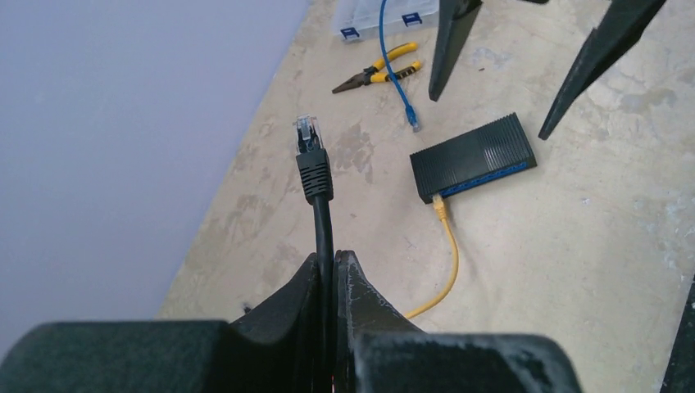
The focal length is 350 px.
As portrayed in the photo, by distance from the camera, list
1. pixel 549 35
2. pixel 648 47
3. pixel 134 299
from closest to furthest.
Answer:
pixel 648 47
pixel 549 35
pixel 134 299

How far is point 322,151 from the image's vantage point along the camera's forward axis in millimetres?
149

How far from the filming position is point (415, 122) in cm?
50.9

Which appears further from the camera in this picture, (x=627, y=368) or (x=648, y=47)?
(x=648, y=47)

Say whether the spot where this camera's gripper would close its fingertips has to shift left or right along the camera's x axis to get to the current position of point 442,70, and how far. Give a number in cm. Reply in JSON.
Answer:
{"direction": "right", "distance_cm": 6.0}

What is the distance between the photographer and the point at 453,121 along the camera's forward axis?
0.490 m

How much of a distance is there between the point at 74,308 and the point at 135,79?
0.389m

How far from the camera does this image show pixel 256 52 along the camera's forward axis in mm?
701

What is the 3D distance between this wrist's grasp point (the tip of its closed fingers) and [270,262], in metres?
0.448

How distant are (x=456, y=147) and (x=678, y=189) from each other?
22.1 centimetres

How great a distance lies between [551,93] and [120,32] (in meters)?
0.612

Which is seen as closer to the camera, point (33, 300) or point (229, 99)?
point (33, 300)

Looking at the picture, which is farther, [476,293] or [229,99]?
[229,99]

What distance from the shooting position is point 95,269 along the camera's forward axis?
0.584 meters

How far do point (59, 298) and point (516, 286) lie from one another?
2.207 ft

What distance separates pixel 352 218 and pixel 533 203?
241mm

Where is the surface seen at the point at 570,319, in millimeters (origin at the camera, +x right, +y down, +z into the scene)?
(218, 121, 350)

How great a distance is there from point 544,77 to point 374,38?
0.303 metres

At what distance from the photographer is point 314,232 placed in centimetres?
54.7

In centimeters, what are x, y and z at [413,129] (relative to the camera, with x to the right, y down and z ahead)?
(8.8, -10.2, 51.5)

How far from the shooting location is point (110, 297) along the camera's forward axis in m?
0.614

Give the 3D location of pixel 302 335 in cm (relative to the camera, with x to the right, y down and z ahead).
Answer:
(-1.0, 2.7, 7.1)

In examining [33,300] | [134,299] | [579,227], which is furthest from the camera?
[134,299]

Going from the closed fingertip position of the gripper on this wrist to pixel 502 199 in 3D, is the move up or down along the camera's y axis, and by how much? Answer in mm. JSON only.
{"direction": "up", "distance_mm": 25}

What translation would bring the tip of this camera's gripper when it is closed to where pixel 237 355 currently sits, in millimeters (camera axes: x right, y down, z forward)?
(-4, -8, -112)

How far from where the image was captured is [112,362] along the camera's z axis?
0.031 metres

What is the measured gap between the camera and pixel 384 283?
18.15 inches
